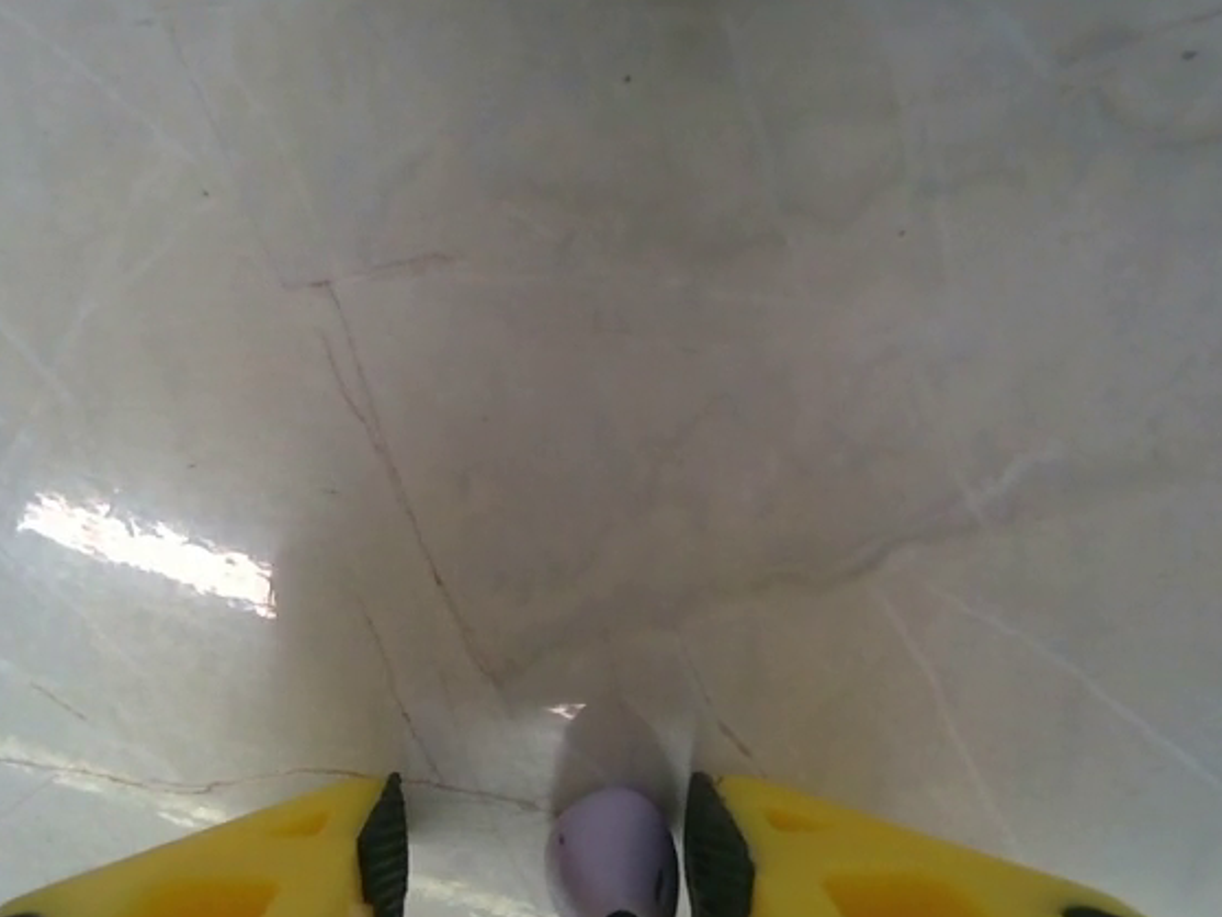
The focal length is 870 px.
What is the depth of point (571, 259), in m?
0.072
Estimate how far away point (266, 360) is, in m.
0.077
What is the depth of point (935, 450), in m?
0.076
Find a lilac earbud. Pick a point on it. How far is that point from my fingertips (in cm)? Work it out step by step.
Where the fingertips would meet: pixel (545, 821), depth ≈ 9.3 cm
Lilac earbud: pixel (615, 872), depth ≈ 8.4 cm
Forward = object depth - fingertip depth = 8.4 - 9.3 = -0.9 cm
Right of the fingertips ≈ 0.7 cm
Down from the fingertips ≈ 0.2 cm
Distance = √(forward² + right² + down²) = √((-0.9)² + 0.7² + 0.2²) = 1.2 cm
